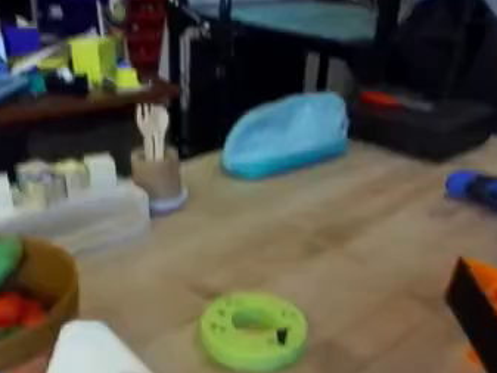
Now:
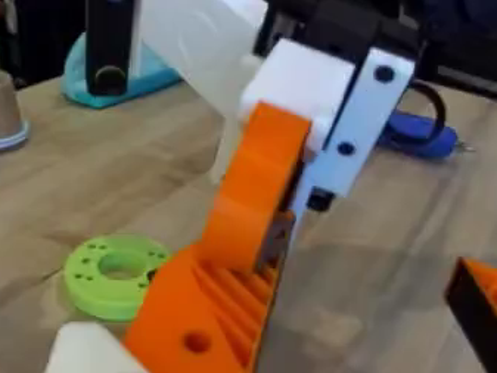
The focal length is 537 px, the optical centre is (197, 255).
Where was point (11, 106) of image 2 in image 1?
[173, 176]
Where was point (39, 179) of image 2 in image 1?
[189, 239]
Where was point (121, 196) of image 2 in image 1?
[261, 260]
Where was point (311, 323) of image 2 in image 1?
out of view
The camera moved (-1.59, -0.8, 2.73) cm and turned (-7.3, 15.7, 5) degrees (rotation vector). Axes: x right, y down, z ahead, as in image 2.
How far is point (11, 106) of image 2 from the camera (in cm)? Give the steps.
Match in image 1: (173, 176)
Lens distortion: small
Corrected for the turn = (173, 176) rotated by (7.3, -15.7, -5) degrees = (6, 107)
Disparity in x = 6 − 11 = -5 px, too small to triangulate
Depth ≈ 58.2 cm
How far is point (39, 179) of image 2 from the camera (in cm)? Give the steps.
Match in image 1: (189, 239)
Lens distortion: small
Corrected for the turn = (189, 239) rotated by (7.3, -15.7, -5) degrees = (32, 175)
Disparity in x = 32 − 39 = -7 px, too small to triangulate
Depth ≈ 55.3 cm
